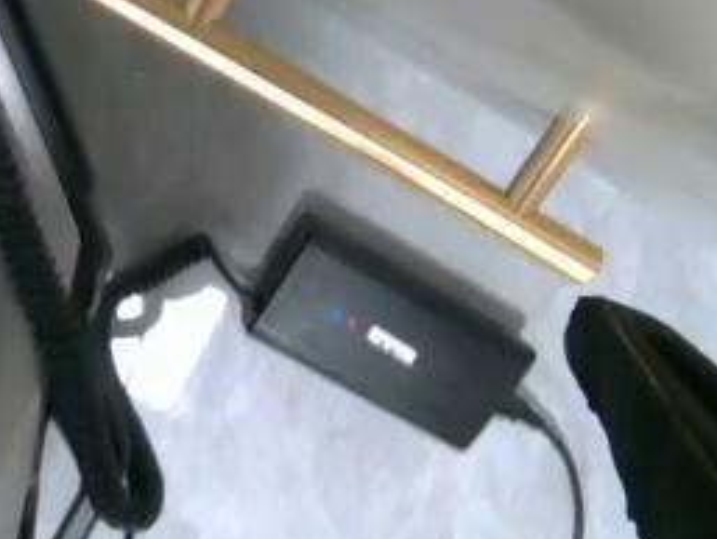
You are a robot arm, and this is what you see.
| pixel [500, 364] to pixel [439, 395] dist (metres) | 0.051 |
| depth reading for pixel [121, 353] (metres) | 0.712 |
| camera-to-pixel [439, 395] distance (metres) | 0.728 |
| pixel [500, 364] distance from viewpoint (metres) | 0.732 |
